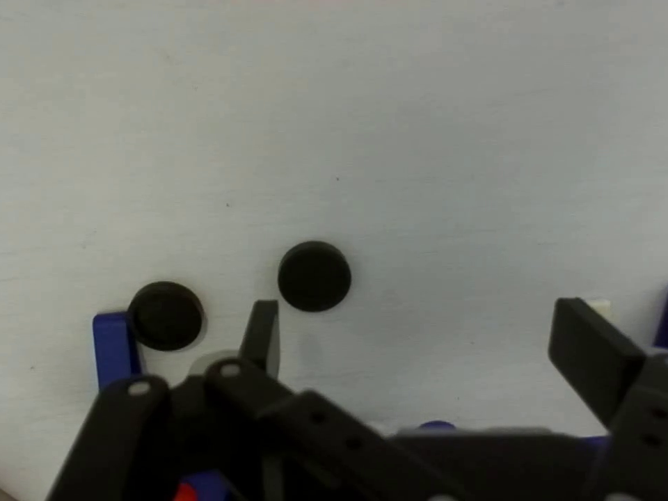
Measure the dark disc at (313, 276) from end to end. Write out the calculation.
Physical size ~ 3.1 cm
Endpoints: (277, 276), (351, 276)
Size in the image = 351 - 277 = 74 px
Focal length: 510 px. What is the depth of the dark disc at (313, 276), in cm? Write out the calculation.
Distance from the camera = focal length * physical size / size in the image = 510 * 3.1 / 74 = 21.4 cm
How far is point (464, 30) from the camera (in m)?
0.185
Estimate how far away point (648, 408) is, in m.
0.094
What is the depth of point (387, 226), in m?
0.215
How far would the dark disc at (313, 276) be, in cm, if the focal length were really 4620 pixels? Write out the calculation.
Distance from the camera = focal length * physical size / size in the image = 4620 * 3.1 / 74 = 193.5 cm
